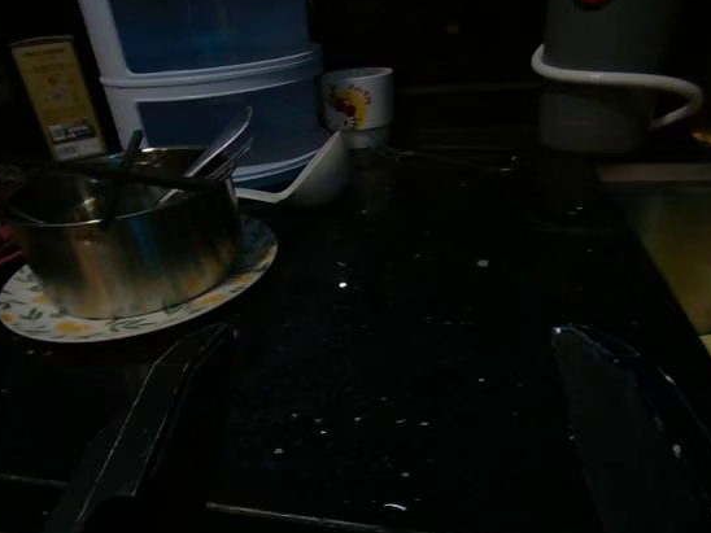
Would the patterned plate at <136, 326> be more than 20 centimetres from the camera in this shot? Yes
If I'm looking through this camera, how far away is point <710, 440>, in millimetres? 68 millimetres
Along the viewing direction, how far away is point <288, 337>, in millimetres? 302 millimetres
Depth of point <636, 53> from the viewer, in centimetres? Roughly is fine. 48 centimetres
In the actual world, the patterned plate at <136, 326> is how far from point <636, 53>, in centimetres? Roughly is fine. 47 centimetres
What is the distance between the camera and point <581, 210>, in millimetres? 421 millimetres
